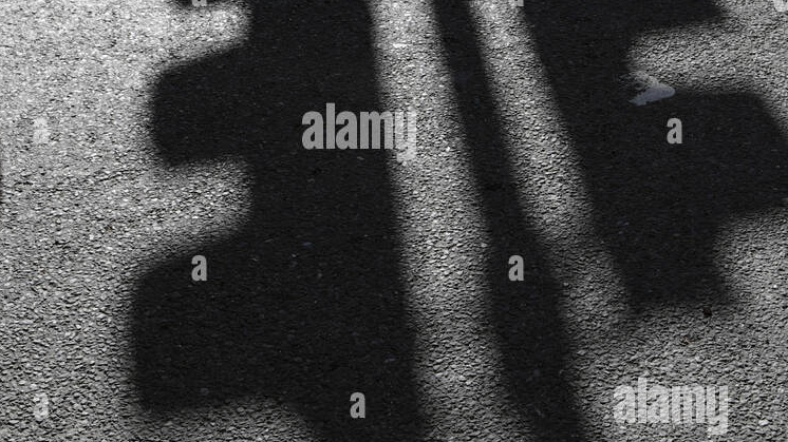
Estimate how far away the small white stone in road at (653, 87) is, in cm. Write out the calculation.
Edge pixels: (635, 89), (674, 89)
True span ≈ 12.7 cm
Span in pixels = 674 - 635 = 39 px
Focal length ≈ 1270 px
Depth = focal length · true span / span in pixels = 1270 · 12.7 / 39 = 413.6 cm
